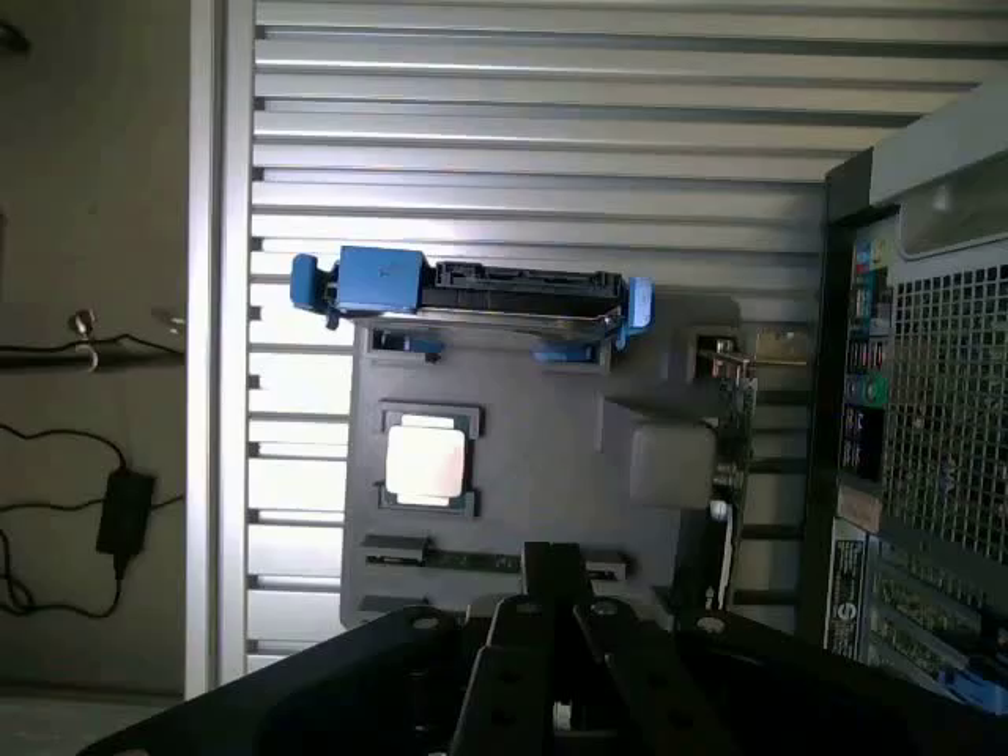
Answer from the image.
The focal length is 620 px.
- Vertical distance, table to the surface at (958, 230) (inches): 3.8
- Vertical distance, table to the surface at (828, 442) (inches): 0.7
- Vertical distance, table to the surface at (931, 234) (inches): 3.2
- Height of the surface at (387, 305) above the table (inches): 6.4
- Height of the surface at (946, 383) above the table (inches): 3.9
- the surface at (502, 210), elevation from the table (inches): 0.0
